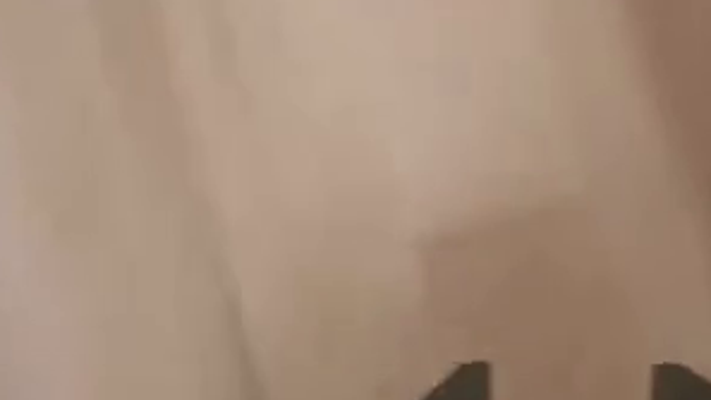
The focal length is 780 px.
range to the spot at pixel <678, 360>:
182 mm
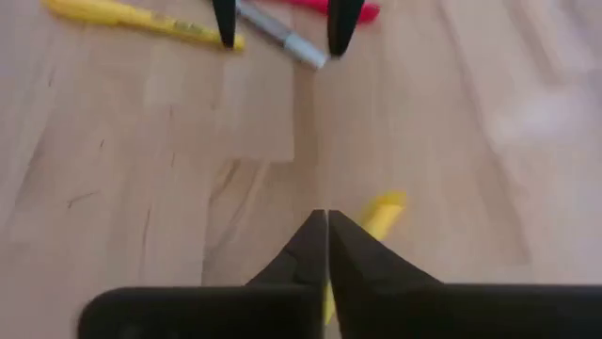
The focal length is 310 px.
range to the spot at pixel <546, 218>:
191 mm
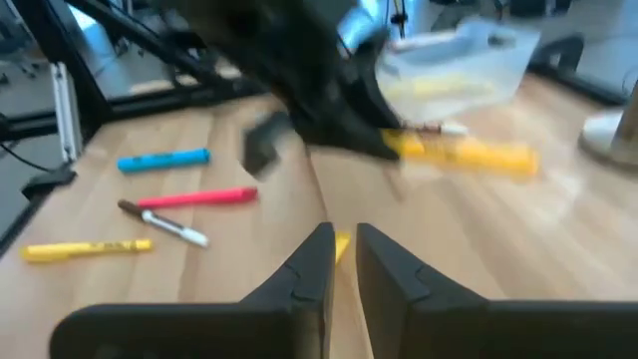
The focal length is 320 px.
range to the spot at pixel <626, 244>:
259 mm
